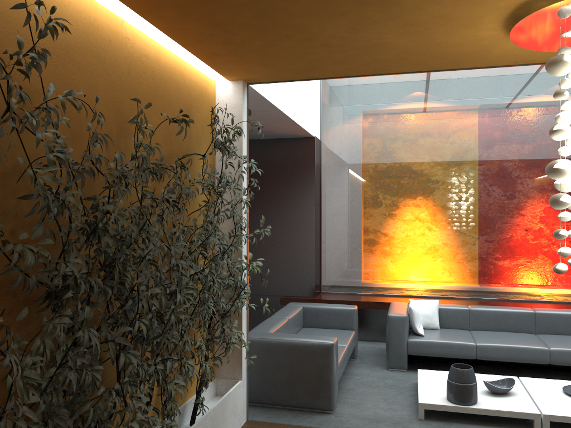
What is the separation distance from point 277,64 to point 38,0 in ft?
7.04

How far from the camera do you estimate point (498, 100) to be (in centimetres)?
718

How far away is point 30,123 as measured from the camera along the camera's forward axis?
74.9 inches

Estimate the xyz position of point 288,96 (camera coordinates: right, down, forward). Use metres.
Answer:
(0.04, -1.39, 5.85)

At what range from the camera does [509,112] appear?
7137 millimetres

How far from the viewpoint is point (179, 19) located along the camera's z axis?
9.73ft

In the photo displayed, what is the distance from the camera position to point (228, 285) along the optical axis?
12.6 feet

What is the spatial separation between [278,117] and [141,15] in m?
3.10

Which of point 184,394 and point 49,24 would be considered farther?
point 184,394

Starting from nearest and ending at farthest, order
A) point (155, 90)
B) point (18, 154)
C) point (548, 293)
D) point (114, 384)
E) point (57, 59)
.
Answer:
point (18, 154), point (57, 59), point (114, 384), point (155, 90), point (548, 293)

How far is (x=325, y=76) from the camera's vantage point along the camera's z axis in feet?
13.6

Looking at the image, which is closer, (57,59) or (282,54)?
(57,59)

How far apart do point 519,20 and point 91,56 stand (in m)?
2.50

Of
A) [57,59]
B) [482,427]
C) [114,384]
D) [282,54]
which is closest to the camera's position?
[57,59]

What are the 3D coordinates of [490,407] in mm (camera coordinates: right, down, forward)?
(1789, 1691, 4316)

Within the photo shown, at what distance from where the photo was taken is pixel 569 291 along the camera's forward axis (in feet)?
22.8

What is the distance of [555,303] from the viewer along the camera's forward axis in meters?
6.92

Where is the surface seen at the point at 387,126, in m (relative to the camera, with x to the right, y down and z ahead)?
(1.56, -1.34, 7.57)

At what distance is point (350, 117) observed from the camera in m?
7.71

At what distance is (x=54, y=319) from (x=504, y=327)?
5.72 metres

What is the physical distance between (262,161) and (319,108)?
1246 millimetres

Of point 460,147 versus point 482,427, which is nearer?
point 482,427

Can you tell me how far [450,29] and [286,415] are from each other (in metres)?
3.47
